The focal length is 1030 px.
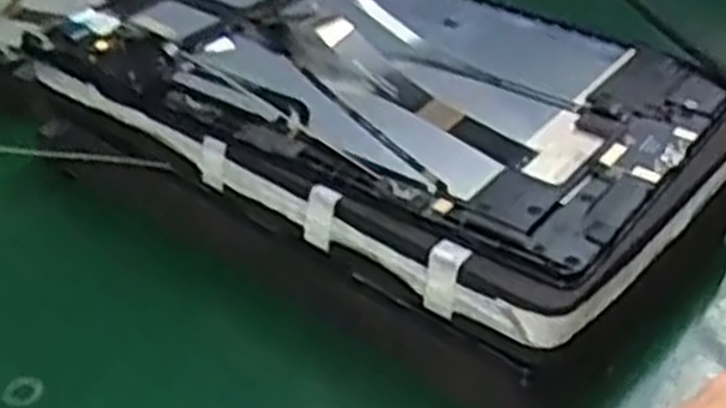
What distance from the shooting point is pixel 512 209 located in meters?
0.31

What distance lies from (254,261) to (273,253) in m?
0.01

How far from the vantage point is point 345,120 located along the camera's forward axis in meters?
0.36

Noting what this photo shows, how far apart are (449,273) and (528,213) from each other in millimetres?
31

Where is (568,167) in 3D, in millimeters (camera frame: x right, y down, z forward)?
(67, -12, 333)

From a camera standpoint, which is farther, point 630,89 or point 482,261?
point 630,89

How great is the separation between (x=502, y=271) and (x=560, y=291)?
0.02 metres

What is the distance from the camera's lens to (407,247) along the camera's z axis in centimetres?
31.2

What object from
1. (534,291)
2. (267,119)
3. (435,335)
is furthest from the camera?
(267,119)

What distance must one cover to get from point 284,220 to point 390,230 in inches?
1.74

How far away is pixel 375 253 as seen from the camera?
0.32 m

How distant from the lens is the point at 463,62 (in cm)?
39.1

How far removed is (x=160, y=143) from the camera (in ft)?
1.23

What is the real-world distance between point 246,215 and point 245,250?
15 mm

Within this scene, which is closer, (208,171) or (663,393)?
(663,393)

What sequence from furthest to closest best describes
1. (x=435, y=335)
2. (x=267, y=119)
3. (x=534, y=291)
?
(x=267, y=119)
(x=435, y=335)
(x=534, y=291)

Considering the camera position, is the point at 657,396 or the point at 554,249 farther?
the point at 657,396

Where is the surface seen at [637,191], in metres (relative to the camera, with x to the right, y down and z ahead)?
(0.087, -0.004, 0.321)

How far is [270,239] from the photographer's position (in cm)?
35.2

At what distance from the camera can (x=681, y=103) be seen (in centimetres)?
36.1

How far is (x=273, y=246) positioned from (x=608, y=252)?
0.379ft

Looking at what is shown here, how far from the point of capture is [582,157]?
0.34m

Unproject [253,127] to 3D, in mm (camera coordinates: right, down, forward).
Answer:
(-37, -26, 349)
